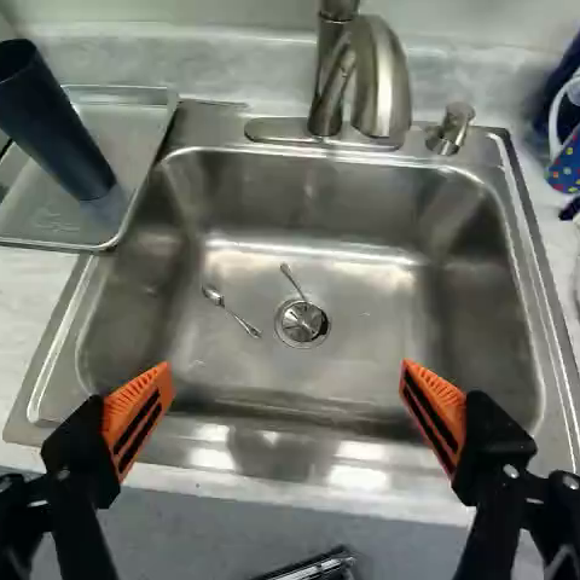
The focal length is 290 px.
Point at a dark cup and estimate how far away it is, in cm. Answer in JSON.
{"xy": [9, 79], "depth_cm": 26.9}
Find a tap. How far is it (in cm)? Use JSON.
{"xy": [360, 47], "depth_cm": 23.7}
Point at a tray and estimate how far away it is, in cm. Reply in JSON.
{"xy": [19, 208], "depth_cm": 42.7}
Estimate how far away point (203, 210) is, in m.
0.57
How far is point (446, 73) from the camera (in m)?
0.45
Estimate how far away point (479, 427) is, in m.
0.11
